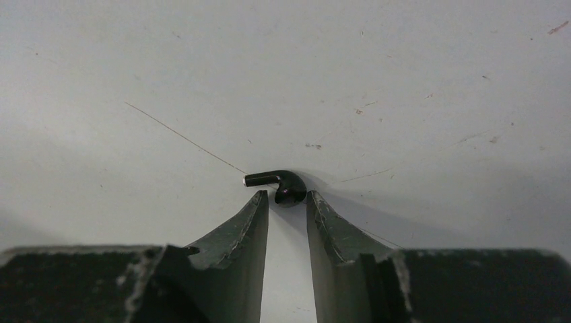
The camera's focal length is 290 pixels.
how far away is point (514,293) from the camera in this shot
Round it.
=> Approximately 3 cm.
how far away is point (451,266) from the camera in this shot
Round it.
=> Approximately 3 cm.
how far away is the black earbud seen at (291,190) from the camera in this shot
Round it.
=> Approximately 14 cm.
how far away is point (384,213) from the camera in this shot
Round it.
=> Approximately 15 cm.
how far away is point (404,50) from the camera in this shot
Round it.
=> Approximately 12 cm.
